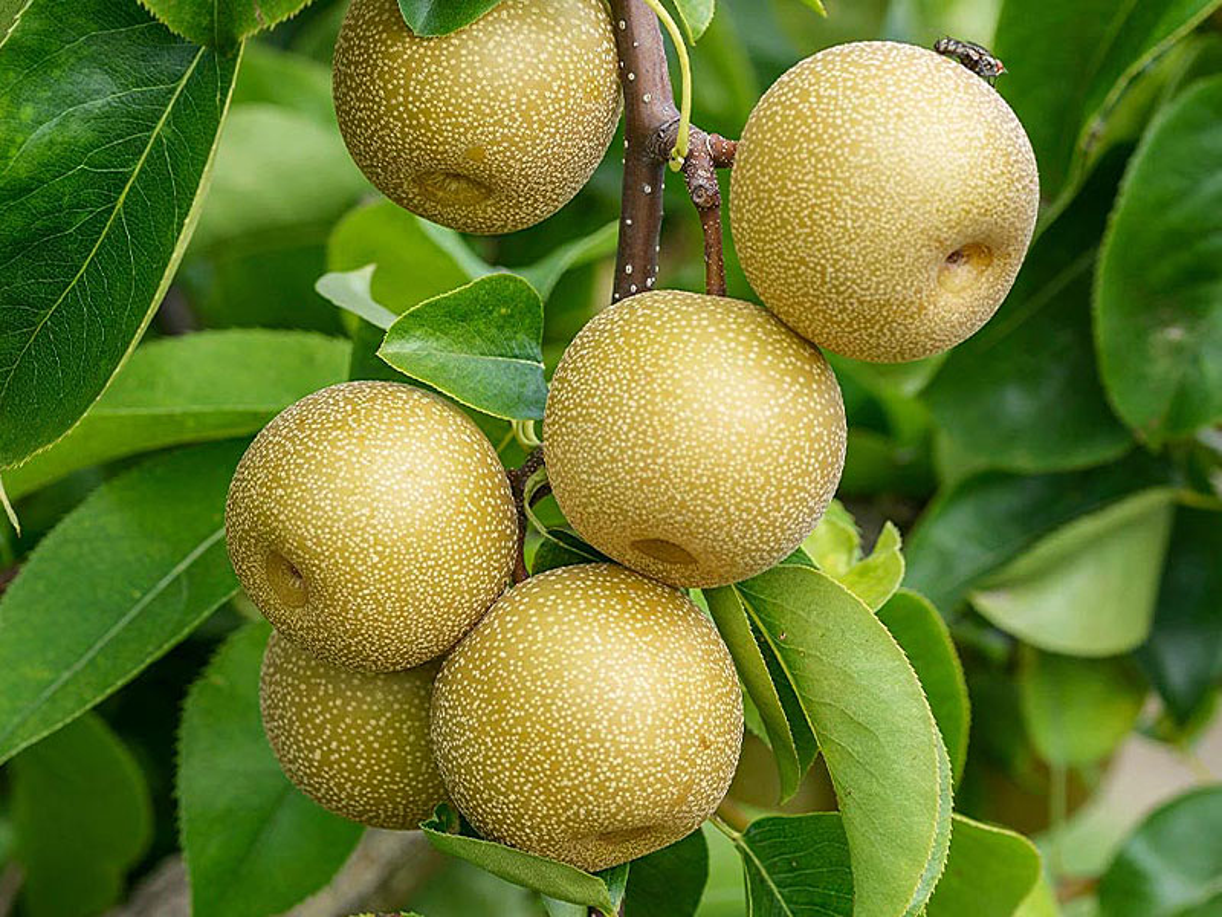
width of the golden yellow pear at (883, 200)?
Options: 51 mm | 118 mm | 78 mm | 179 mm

78 mm

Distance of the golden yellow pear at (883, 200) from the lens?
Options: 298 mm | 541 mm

541 mm

